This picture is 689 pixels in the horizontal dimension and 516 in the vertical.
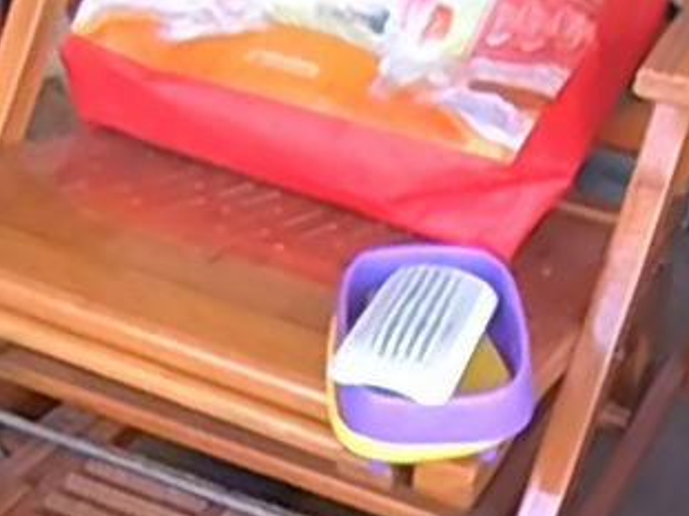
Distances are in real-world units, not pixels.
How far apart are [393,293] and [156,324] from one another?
168mm

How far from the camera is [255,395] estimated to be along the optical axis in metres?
0.831

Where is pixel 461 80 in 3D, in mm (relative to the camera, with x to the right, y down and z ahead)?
(90, -134, 1016)

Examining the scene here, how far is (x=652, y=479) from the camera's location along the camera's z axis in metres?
1.370

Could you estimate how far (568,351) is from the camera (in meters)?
0.880

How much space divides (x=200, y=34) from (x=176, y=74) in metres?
0.046

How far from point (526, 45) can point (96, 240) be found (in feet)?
1.193

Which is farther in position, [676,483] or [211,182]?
[676,483]

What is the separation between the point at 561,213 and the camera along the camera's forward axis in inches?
42.70

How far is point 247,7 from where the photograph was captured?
109.0 centimetres

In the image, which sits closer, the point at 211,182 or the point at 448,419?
the point at 448,419

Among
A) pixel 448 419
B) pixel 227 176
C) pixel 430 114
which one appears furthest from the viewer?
pixel 227 176

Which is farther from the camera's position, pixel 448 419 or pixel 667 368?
pixel 667 368

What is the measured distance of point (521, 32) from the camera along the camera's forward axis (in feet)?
3.451

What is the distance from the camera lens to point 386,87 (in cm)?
102.7

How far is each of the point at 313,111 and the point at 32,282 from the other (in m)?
0.268

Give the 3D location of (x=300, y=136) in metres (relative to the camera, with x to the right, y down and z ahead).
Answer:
(-0.034, -0.095, 1.047)

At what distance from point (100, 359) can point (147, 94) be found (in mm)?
280

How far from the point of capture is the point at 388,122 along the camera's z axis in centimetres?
101.6

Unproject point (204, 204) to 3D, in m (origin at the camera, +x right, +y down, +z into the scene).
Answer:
(-0.105, -0.040, 1.017)

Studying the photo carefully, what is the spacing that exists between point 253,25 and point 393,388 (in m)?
0.471

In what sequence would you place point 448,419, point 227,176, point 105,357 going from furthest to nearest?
point 227,176 > point 105,357 > point 448,419

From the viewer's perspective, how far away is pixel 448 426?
2.301ft
